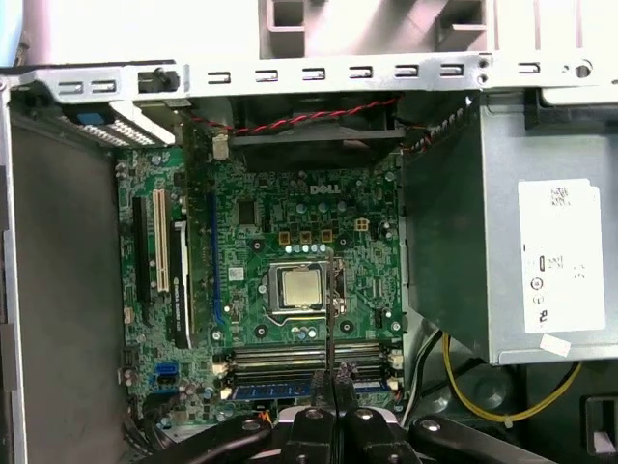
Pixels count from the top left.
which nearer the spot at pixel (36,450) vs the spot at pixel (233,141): the spot at pixel (233,141)
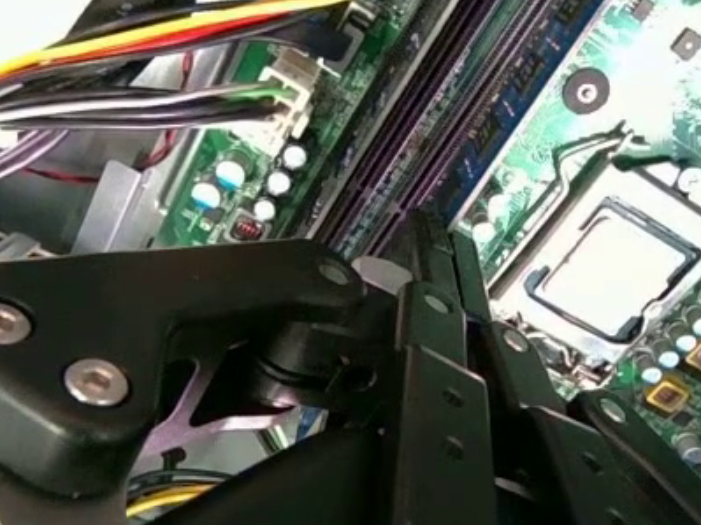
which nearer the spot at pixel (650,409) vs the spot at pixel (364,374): the spot at pixel (364,374)
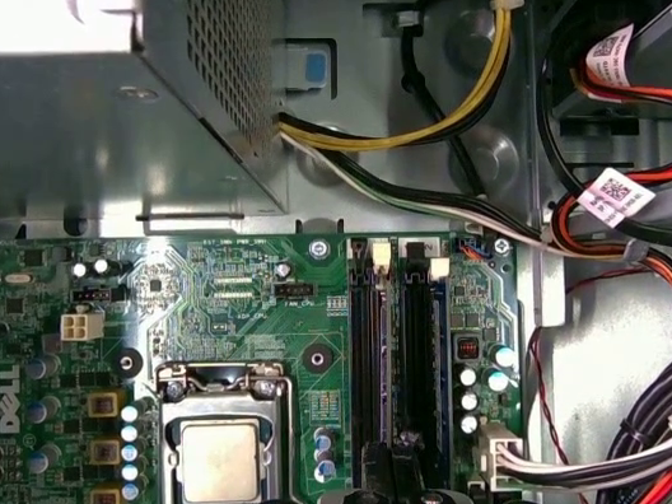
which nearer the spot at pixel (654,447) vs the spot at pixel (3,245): the spot at pixel (654,447)
